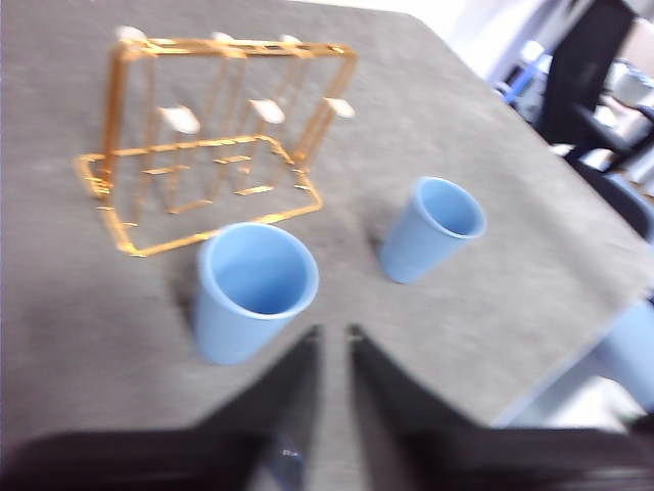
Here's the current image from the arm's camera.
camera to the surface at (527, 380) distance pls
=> 52 cm.
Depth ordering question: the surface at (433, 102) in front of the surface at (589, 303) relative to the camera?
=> No.
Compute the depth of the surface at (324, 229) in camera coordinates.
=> 54 cm.
